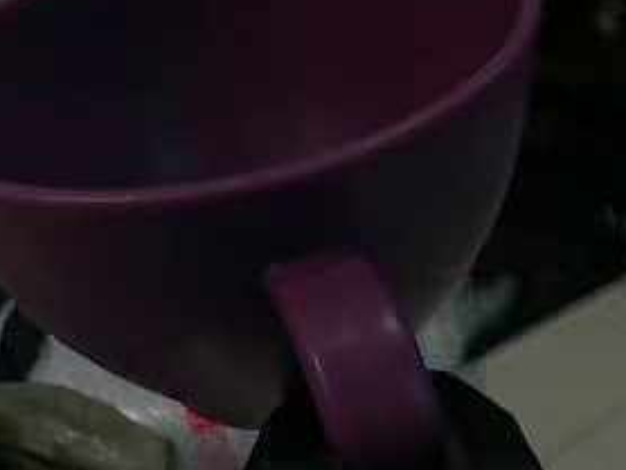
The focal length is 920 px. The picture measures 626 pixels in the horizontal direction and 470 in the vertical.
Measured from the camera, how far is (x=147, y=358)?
0.111 m

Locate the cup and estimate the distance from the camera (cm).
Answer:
(226, 131), 18.2 cm

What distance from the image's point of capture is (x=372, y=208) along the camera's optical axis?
0.098 metres

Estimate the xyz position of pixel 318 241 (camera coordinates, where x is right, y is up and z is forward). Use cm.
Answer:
(0.1, -0.1, 9.7)

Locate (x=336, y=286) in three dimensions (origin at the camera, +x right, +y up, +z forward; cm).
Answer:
(0.2, -0.5, 9.2)

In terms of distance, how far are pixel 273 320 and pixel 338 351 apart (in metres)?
0.015

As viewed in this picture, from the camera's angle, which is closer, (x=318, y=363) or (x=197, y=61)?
(x=318, y=363)

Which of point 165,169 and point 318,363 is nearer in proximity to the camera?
point 318,363

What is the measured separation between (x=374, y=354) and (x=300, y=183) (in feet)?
0.061

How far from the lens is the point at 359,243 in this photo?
9.9 centimetres

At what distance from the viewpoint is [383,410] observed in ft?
0.284

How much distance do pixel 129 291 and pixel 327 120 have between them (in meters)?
0.086

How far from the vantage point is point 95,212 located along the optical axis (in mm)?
92

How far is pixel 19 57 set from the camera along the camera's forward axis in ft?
0.508

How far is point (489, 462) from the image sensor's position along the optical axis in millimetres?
84

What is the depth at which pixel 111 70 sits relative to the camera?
17.0 centimetres

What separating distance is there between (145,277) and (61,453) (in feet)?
2.227
